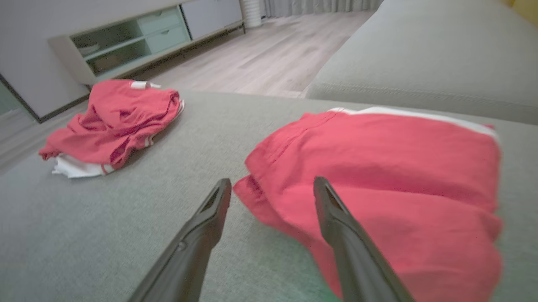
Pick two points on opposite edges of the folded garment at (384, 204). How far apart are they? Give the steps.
Actual size: about 15.9 cm
Endpoints: (244, 204), (497, 204)
Size in the image = 497 - 244 = 253 px
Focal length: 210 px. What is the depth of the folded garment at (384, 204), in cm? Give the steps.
Distance = focal length * actual size / size in the image = 210 * 15.9 / 253 = 13.2 cm
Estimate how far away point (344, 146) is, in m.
0.159
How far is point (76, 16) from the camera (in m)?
1.518
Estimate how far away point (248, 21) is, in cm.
275.5
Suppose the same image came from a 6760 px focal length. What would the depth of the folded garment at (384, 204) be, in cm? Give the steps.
Distance = focal length * actual size / size in the image = 6760 * 15.9 / 253 = 424.8 cm
